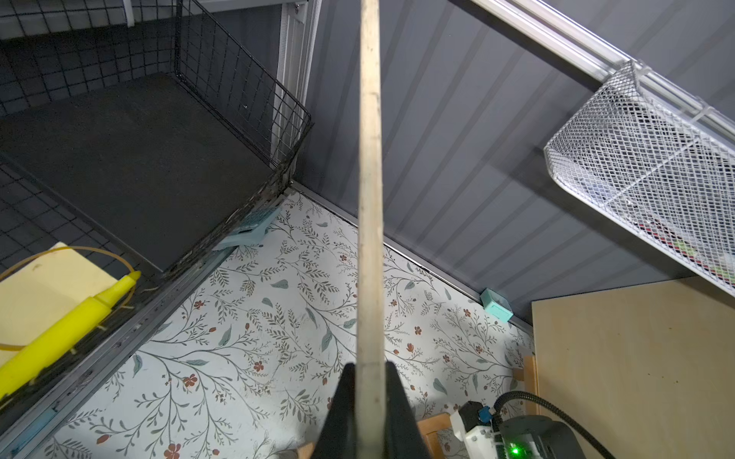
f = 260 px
The image puts point (660,182) at a depth of 30.0 cm.
Between point (252,323) and point (616,153), the greater distance from the camera belongs to point (252,323).
Point (500,30) is at a depth of 35.6 cm.
Seen from the camera, point (287,85) lies at a depth of 49.1 cm.
The camera is separated from point (289,324) by 45.6 cm.
The depth of point (113,399) is 33.3 cm.
